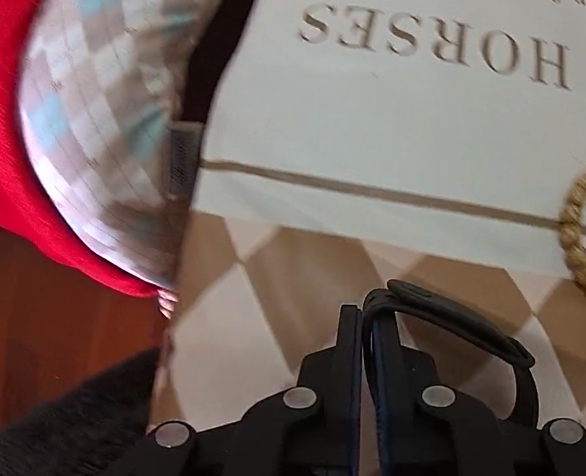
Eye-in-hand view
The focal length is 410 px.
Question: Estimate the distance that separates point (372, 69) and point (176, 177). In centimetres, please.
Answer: Best guess: 14.7 cm.

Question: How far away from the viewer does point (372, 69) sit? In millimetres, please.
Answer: 180 mm, roughly.

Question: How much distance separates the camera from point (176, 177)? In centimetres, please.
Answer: Somewhere near 26.3 cm.

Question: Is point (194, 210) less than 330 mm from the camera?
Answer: yes

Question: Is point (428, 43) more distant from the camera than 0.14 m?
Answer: yes

